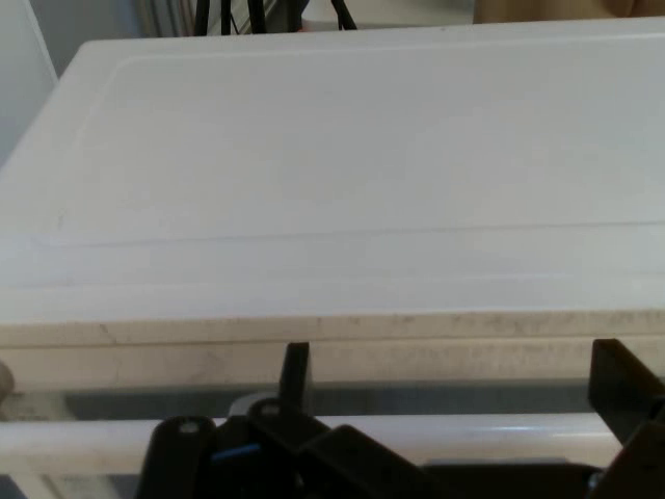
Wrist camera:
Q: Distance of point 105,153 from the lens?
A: 0.397 m
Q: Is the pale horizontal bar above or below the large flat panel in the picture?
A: The pale horizontal bar is below the large flat panel in the picture.
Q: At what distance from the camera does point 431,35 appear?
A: 0.488 m
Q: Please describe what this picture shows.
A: The picture shows a large white panel with a raised border, a pale horizontal bar in front of it, and black gripper parts at the bottom edge.
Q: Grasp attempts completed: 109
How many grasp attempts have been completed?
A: A total of 109 grasp attempts have been completed.
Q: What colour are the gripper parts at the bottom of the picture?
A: The gripper parts are black.
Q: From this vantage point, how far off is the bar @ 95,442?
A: 0.281 m
